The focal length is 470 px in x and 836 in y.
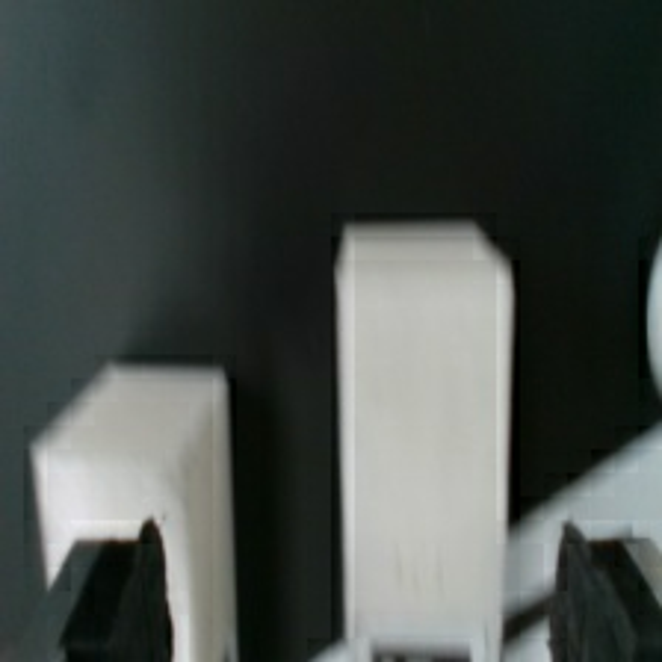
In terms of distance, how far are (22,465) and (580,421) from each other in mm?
150

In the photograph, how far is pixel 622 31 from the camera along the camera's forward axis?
104mm

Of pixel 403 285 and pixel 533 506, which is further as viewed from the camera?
pixel 533 506

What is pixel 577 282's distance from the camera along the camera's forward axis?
11.2 cm

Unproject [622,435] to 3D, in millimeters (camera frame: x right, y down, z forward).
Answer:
(71, 15, 117)

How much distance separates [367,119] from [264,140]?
0.025 m

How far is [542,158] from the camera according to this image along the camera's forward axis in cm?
10.9

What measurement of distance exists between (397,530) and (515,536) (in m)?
0.046

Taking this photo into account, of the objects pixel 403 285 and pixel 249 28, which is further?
pixel 249 28

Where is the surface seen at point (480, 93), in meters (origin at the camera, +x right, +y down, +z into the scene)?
(0.033, -0.030, 0.108)

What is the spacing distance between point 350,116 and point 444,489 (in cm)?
5.3

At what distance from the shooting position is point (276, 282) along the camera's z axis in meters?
0.118

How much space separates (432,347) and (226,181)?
57 millimetres

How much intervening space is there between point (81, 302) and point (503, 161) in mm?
108

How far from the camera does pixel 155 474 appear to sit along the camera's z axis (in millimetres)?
94

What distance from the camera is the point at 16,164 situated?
0.118 m

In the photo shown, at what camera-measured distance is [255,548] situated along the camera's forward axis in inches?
5.07

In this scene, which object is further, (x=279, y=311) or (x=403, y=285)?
(x=279, y=311)

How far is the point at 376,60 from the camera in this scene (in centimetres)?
10.8

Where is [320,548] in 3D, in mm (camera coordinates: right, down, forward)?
(-4, 34, 128)

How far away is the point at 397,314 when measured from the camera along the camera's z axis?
0.291ft
